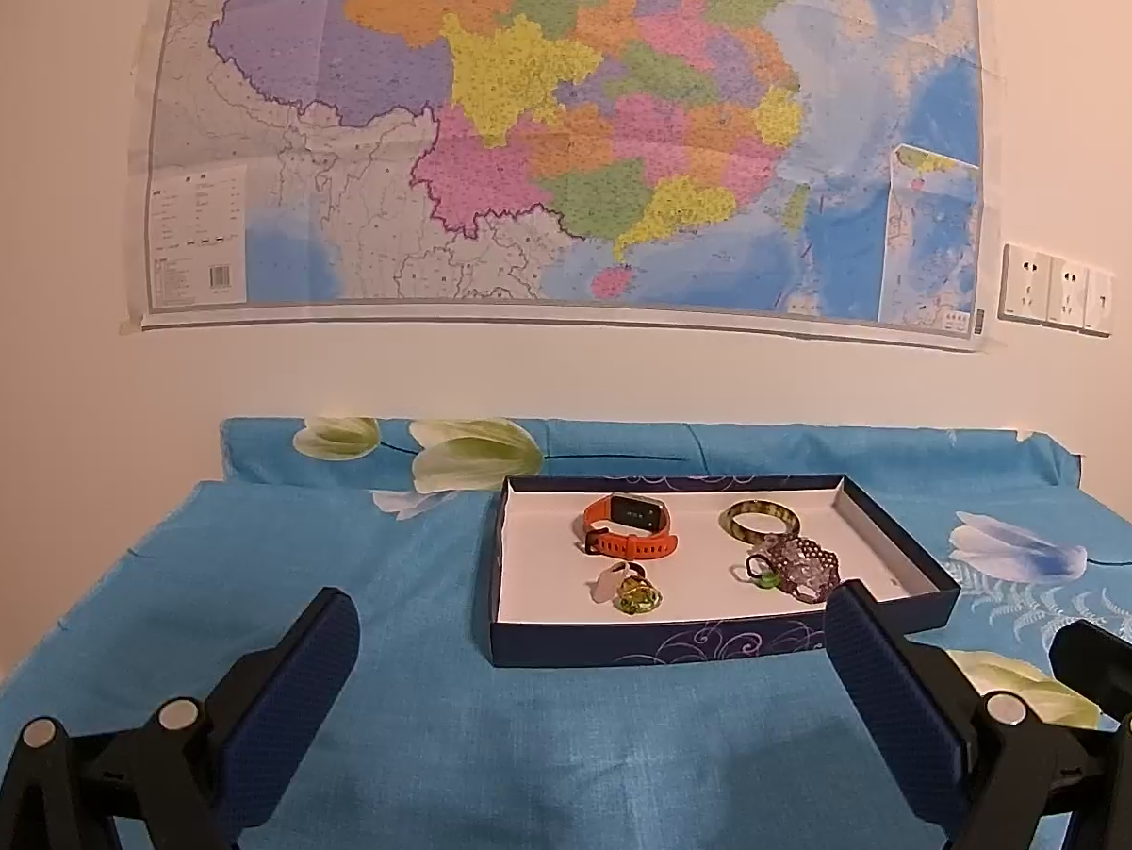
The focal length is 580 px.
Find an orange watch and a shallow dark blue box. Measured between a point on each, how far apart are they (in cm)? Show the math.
Orange watch: at (623, 508), depth ≈ 44.7 cm
Shallow dark blue box: at (518, 644), depth ≈ 28.8 cm
Offset across the image ≈ 8.1 cm
Depth offset = 44.7 − 28.8 = 15.9 cm
Straight-line distance = √(offset across the image² + depth offset²) = √(8.1² + 15.9²) = 17.8 cm
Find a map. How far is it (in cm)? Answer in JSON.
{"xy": [582, 66], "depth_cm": 44.4}
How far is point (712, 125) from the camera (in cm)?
46.7
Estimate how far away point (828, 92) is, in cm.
46.0
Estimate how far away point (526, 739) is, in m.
0.246
